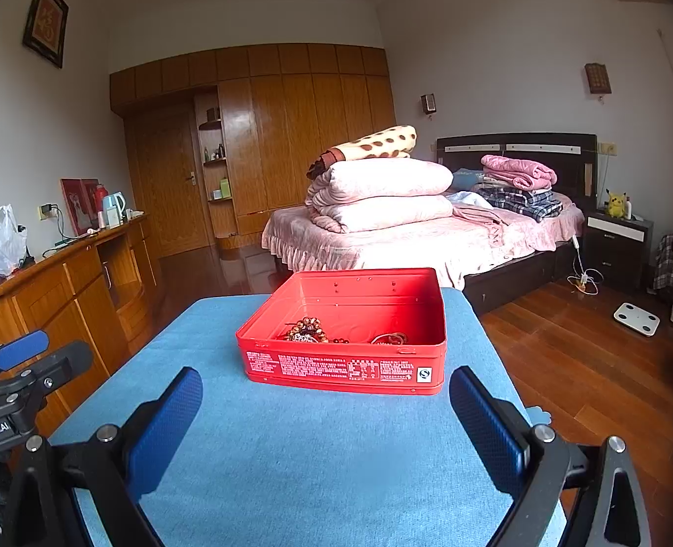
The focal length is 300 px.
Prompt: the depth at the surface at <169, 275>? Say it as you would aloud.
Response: nine feet

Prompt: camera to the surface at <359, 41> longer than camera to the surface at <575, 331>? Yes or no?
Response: yes

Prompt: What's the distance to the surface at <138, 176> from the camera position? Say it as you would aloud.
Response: eleven feet

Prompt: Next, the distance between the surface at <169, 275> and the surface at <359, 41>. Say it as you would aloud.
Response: thirteen feet

